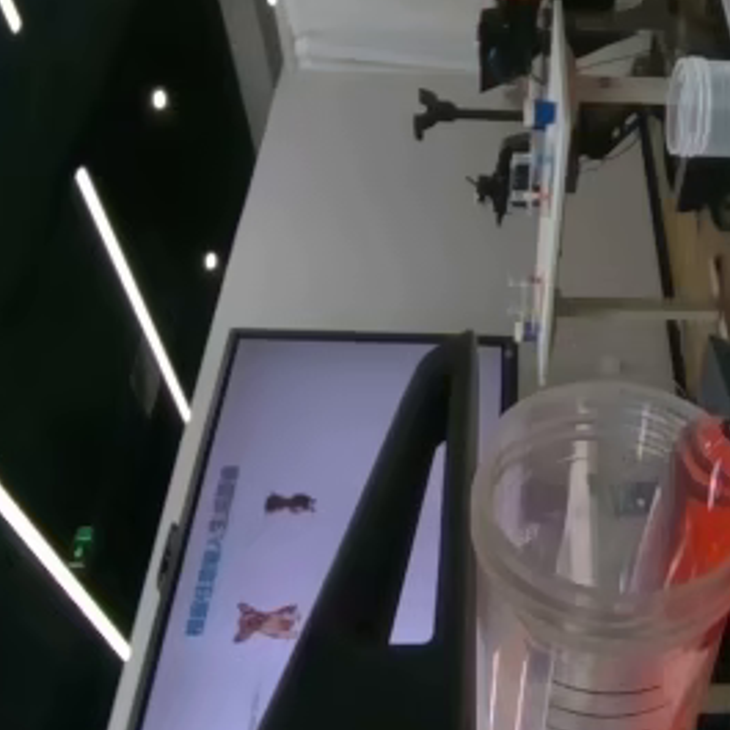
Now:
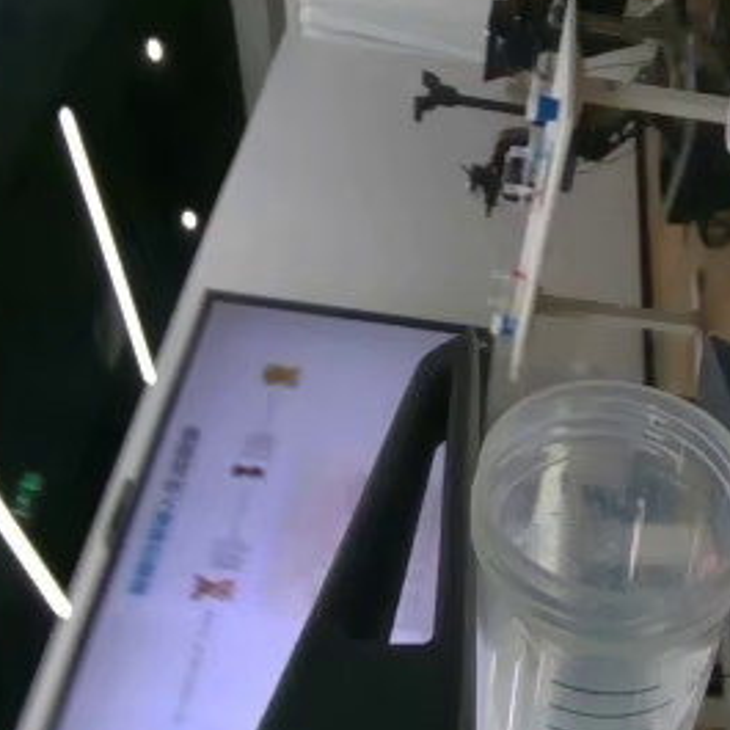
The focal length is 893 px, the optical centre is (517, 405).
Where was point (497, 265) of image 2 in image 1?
[513, 273]
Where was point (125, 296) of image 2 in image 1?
[156, 344]
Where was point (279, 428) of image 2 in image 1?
[314, 459]
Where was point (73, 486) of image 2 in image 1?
[126, 535]
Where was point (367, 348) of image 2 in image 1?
[393, 370]
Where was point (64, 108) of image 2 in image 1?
[80, 168]
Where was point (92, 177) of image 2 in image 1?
[112, 231]
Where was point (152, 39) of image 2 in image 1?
[157, 89]
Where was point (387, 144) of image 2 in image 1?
[393, 166]
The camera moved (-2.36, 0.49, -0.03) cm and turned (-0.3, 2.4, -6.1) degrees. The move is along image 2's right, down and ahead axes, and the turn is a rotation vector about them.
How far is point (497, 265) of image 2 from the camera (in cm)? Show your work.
Same point in image 1: (513, 273)
Lens distortion: small
Corrected for the turn = (513, 273) rotated by (0.3, -2.4, 6.1) degrees = (490, 266)
Disparity in x = 490 − 497 = -7 px, too small to triangulate
Estimated depth ≈ 395.2 cm
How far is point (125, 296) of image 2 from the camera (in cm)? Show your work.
Same point in image 1: (156, 344)
Lens distortion: small
Corrected for the turn = (156, 344) rotated by (0.3, -2.4, 6.1) degrees = (121, 297)
Disparity in x = 121 − 125 = -4 px, too small to triangulate
Estimated depth ≈ 510.2 cm
